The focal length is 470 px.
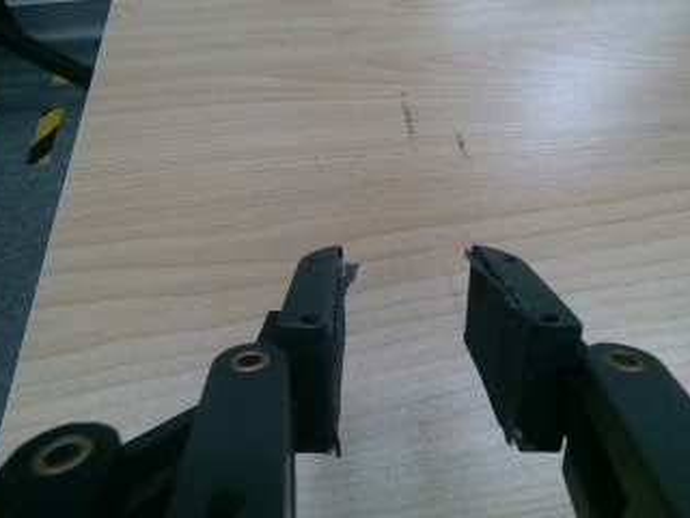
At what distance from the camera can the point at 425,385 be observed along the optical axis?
0.147 metres

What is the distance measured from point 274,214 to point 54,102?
1.254 meters

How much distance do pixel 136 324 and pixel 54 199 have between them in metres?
1.005

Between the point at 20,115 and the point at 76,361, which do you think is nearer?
the point at 76,361

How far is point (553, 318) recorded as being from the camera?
0.254 ft

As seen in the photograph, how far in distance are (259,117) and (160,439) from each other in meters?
0.176

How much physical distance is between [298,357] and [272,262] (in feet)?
0.322

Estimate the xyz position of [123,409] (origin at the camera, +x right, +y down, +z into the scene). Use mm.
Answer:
(-68, 46, 145)

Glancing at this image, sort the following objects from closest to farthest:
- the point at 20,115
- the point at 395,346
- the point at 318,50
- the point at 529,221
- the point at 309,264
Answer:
1. the point at 309,264
2. the point at 395,346
3. the point at 529,221
4. the point at 318,50
5. the point at 20,115

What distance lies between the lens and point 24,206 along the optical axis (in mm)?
990

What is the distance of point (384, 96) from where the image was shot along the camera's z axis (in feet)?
0.735

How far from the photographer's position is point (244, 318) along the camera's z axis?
16.1 cm

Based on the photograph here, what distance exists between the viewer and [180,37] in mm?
253

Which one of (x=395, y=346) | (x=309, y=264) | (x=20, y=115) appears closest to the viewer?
(x=309, y=264)

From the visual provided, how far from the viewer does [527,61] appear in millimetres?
237

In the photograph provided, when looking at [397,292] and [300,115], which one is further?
[300,115]

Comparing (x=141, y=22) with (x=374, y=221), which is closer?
(x=374, y=221)

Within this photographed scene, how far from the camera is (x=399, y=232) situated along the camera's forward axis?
0.180 meters

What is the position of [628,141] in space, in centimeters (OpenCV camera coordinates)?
(12.7, -5.2, 20.4)

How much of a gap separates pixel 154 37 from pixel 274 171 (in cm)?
12.3

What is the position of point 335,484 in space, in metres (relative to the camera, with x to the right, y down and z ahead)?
(-0.003, 0.064, 0.132)

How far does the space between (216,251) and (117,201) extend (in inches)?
2.01

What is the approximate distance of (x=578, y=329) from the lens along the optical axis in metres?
0.074
